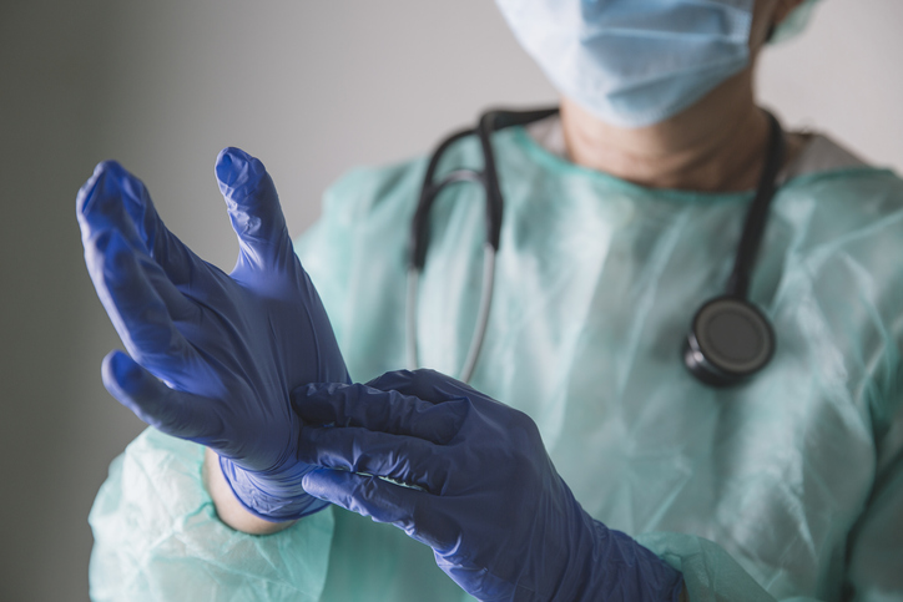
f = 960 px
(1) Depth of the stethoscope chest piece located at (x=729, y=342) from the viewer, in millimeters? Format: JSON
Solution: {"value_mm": 575}
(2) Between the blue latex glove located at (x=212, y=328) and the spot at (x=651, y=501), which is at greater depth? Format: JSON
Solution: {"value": "spot at (x=651, y=501)"}
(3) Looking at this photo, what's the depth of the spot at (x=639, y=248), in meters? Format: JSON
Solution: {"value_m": 0.63}
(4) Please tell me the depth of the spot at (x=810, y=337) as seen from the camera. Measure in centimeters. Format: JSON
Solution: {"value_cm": 58}
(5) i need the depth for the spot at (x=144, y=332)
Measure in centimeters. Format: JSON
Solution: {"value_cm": 36}
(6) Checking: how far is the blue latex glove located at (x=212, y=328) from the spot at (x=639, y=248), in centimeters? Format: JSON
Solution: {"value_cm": 33}
